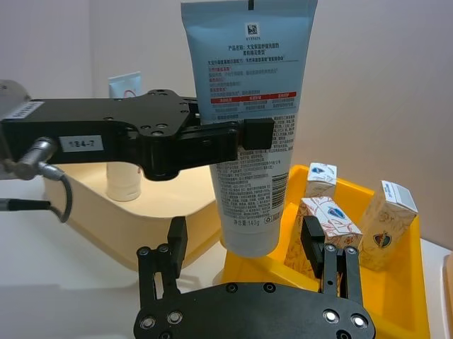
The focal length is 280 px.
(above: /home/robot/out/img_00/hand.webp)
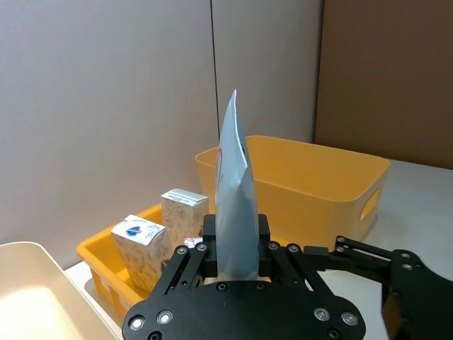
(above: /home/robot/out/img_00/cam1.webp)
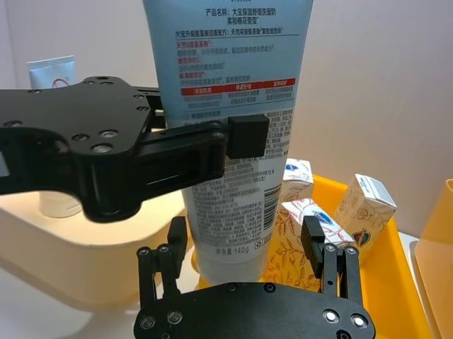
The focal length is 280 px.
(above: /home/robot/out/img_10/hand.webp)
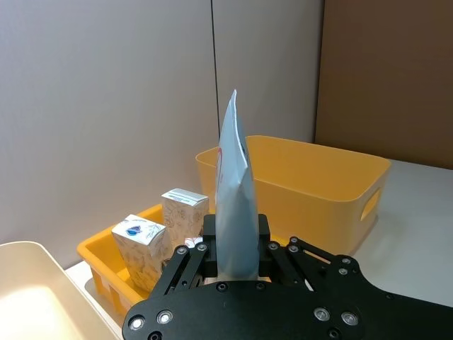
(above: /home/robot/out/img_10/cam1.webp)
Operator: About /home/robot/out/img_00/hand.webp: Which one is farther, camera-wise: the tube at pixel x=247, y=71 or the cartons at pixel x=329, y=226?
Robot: cartons
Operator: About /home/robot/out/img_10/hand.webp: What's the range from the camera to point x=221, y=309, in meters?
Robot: 0.111
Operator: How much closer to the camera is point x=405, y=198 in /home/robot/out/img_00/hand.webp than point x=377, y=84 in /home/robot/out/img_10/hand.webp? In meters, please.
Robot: 0.060
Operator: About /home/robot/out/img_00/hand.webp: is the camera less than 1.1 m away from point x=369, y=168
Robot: Yes
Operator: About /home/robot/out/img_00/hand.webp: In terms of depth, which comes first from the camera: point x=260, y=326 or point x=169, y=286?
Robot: point x=260, y=326
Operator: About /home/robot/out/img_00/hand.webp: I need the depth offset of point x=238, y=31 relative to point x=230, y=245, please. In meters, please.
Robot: -0.068
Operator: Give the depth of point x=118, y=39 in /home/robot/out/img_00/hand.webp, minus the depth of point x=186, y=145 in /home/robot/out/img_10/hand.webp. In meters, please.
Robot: 0.584
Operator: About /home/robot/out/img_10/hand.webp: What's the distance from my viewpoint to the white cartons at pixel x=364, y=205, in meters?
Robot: 0.298
